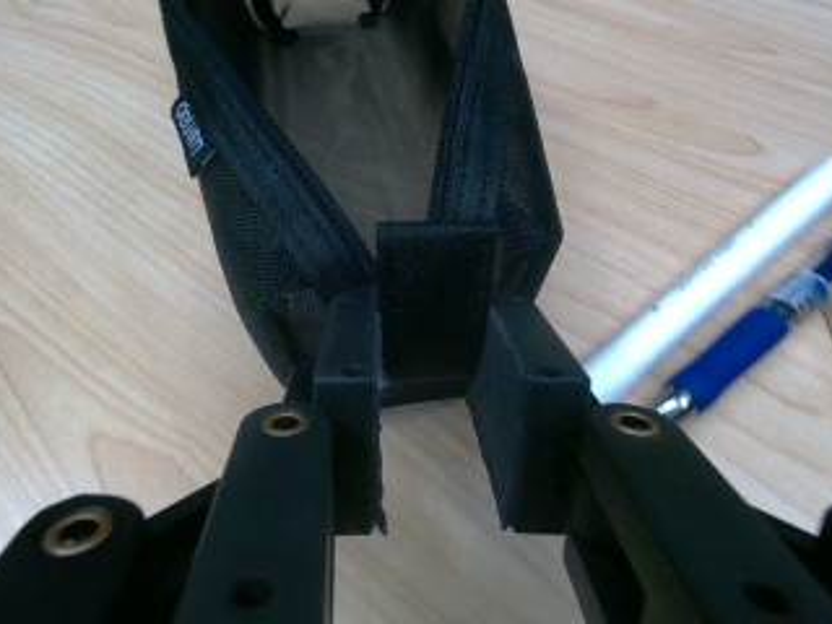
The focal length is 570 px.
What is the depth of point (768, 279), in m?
0.173
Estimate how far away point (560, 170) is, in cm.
20.4
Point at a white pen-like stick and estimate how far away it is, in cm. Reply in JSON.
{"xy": [625, 357], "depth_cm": 15.1}
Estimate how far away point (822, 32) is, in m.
0.243
